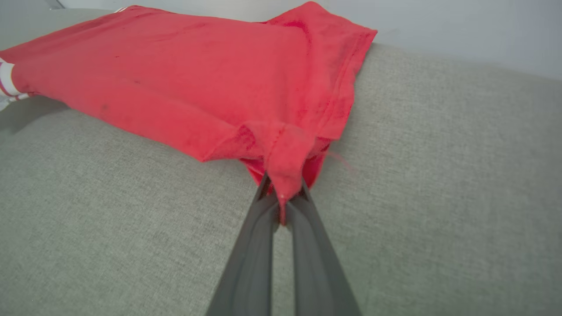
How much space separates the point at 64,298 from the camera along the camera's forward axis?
0.133 m

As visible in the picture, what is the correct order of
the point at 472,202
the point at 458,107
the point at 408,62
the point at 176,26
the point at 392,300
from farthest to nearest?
the point at 176,26 → the point at 408,62 → the point at 458,107 → the point at 472,202 → the point at 392,300

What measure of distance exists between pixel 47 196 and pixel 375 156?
0.264 metres

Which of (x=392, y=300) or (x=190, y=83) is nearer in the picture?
(x=392, y=300)

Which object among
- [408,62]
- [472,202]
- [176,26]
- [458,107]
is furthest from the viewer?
[176,26]

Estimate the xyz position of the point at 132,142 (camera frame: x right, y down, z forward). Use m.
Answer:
(-0.127, -0.012, 0.185)

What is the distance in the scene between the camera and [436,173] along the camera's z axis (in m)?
0.151

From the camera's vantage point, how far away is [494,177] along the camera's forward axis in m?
0.147

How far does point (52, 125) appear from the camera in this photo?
0.206 m

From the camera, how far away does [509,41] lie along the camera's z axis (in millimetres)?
321

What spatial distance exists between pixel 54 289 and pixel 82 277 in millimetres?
23

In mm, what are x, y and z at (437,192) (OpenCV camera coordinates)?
(108, 25, 145)

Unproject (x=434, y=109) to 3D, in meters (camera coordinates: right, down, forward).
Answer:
(0.132, -0.040, 0.180)

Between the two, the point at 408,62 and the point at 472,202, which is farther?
the point at 408,62

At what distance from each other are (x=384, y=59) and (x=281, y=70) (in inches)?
4.45

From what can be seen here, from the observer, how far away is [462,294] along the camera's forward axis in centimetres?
11.6

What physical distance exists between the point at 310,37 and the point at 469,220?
20.3cm

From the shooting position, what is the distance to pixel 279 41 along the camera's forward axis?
22.0 cm

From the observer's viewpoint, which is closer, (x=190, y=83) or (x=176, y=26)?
(x=190, y=83)

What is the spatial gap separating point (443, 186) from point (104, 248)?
0.782ft

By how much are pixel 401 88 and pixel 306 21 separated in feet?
0.417

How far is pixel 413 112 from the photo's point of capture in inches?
7.07

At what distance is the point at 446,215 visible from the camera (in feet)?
0.449
